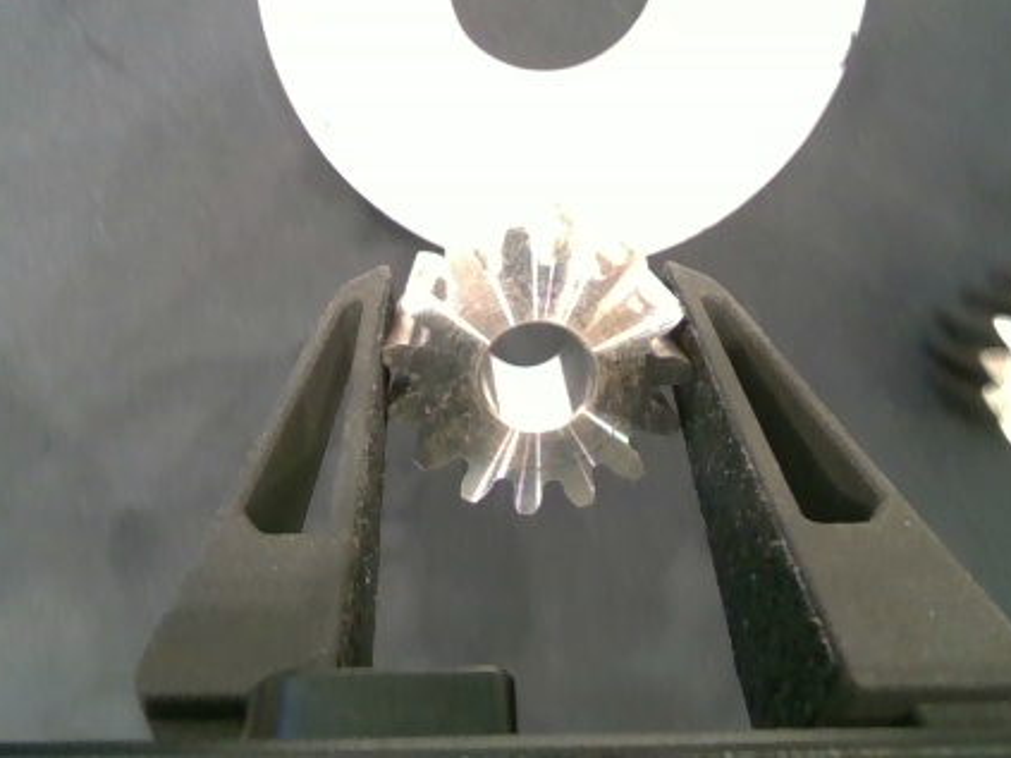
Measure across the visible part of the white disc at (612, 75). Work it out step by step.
Actual span ≈ 13.1 cm
Edges: (280, 75), (840, 75)
Span in the image = 840 − 280 = 560 px
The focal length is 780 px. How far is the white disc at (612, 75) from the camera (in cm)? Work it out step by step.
Distance from the camera = focal length × actual span / span in the image = 780 × 13.1 / 560 = 18.2 cm
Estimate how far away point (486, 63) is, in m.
0.182
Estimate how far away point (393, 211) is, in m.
0.191
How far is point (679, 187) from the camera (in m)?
0.184
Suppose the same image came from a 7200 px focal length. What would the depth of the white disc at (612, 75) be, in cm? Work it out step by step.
Distance from the camera = focal length × actual span / span in the image = 7200 × 13.1 / 560 = 168.4 cm
